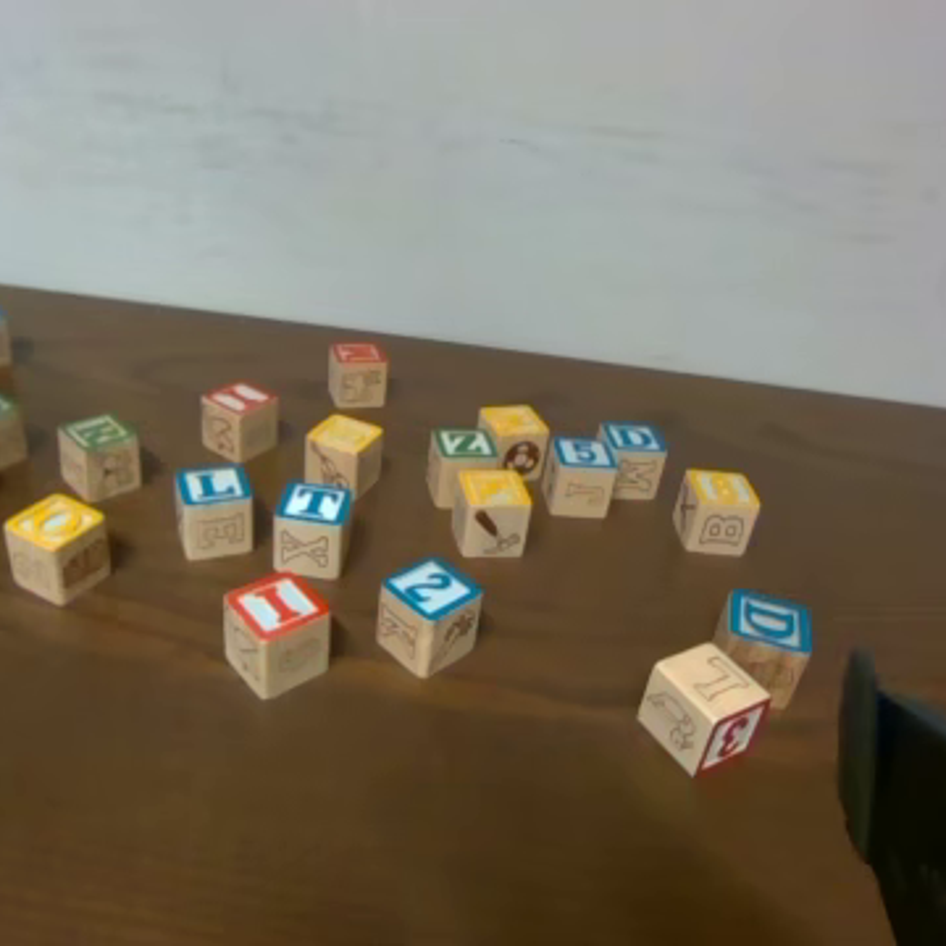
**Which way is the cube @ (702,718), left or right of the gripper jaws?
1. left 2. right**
2. right

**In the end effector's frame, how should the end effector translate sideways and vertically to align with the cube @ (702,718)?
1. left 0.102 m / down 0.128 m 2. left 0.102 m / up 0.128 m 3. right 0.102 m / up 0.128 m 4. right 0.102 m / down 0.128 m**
4. right 0.102 m / down 0.128 m

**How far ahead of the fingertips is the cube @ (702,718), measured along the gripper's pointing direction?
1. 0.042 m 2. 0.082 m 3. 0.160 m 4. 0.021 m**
3. 0.160 m

